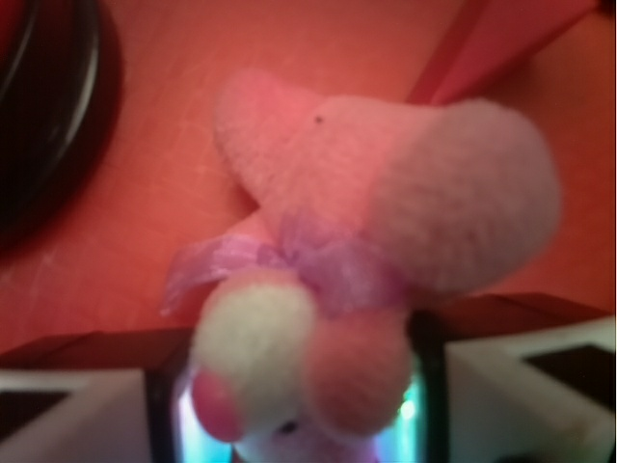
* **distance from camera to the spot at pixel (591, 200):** 86 millimeters
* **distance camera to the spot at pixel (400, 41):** 88 millimeters
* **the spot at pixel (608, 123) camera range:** 90 millimeters
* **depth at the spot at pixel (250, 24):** 86 millimeters
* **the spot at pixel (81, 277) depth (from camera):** 75 millimeters
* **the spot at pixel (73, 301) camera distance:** 74 millimeters
